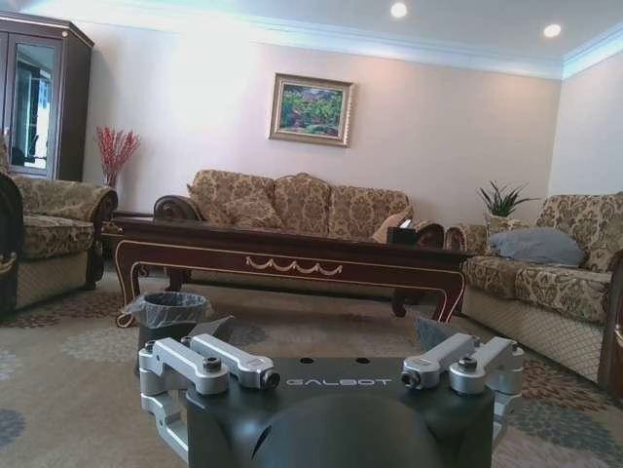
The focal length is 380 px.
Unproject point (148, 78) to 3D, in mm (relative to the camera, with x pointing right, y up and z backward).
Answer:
(-1545, 1548, -3702)

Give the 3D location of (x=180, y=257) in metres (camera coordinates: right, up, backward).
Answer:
(-0.584, -0.097, -1.766)

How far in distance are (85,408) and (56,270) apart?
120.8 centimetres

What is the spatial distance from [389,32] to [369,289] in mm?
2580

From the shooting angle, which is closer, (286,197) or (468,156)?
(286,197)

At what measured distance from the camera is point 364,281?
1813 millimetres

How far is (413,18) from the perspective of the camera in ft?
11.369

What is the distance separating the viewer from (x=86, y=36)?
3.472 metres

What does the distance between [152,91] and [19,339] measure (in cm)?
290.6

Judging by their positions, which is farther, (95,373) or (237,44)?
(237,44)

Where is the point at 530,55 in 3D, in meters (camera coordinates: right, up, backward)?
(2.298, 1.869, -3.879)

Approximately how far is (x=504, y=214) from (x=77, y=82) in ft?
13.701

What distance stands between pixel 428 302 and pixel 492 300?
831mm

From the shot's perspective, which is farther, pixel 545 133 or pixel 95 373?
pixel 545 133

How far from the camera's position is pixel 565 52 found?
12.391 feet

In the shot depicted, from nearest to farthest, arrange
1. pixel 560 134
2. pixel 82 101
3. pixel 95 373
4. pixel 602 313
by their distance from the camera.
pixel 95 373
pixel 602 313
pixel 82 101
pixel 560 134

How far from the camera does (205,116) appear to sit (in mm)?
3756

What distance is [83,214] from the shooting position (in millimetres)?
2236

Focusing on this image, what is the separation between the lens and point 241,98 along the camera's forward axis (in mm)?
3764

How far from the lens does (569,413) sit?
1324mm

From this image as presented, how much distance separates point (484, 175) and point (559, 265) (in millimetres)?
1949

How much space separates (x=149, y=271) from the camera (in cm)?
280.0

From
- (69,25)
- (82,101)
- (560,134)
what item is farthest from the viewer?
(560,134)
